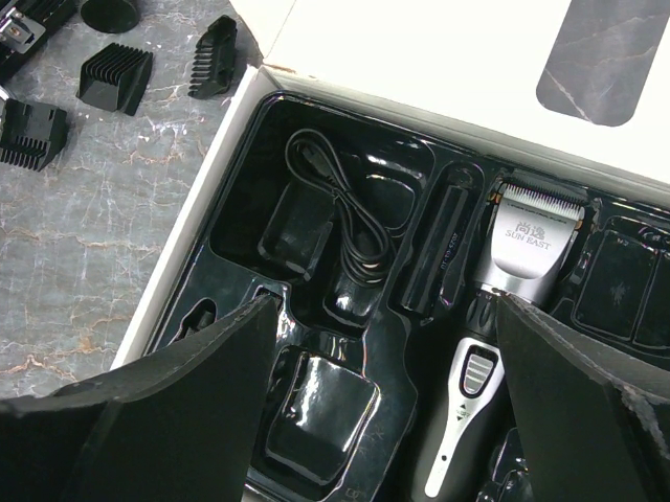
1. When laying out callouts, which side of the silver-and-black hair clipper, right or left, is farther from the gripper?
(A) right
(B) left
(A) right
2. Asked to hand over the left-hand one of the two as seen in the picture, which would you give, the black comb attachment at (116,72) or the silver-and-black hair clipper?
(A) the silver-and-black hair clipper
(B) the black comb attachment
(B) the black comb attachment
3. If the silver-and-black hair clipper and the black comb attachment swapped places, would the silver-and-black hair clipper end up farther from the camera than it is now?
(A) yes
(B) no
(A) yes
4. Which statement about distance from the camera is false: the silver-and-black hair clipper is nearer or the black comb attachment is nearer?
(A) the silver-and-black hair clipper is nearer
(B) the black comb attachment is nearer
(B) the black comb attachment is nearer
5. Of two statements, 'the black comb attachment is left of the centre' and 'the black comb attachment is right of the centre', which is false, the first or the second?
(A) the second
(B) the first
(A) the second
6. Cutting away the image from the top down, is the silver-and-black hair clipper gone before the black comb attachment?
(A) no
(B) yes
(A) no
